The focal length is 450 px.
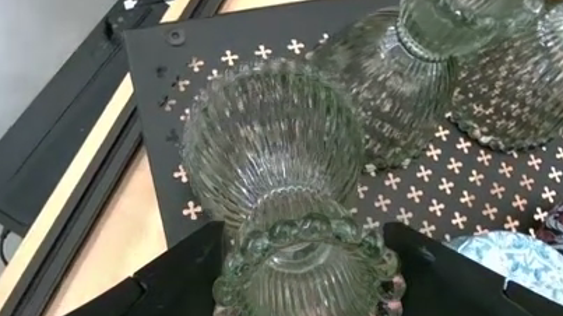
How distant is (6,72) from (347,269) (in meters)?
1.322

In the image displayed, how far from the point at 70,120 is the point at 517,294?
702 mm

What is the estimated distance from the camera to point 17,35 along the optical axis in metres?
1.193

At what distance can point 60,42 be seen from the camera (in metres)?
1.213

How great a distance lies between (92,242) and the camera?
29.6 cm

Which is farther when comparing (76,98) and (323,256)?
(76,98)

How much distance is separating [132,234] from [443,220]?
20.1 centimetres

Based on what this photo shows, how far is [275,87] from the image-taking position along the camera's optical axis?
0.124 metres

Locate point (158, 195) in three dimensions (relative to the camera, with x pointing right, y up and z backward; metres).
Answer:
(-0.050, -0.015, -0.181)

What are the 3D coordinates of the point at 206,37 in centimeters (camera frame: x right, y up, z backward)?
(-3.5, 5.5, -20.5)

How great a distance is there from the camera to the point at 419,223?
7.82 inches

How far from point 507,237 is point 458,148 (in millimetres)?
61

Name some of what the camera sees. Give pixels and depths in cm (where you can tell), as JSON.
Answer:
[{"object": "blue patterned cup", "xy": [523, 269], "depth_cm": 15.9}, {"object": "ribbed olive-green glass holder", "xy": [285, 228]}, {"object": "black perforated rack", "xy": [481, 172], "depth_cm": 21.1}]

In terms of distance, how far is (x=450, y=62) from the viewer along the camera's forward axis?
0.163 m

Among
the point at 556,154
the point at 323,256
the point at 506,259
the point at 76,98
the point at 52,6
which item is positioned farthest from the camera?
the point at 52,6

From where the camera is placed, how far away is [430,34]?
5.56 inches

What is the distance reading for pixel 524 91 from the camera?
0.193 m

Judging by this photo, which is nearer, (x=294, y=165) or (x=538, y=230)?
(x=294, y=165)
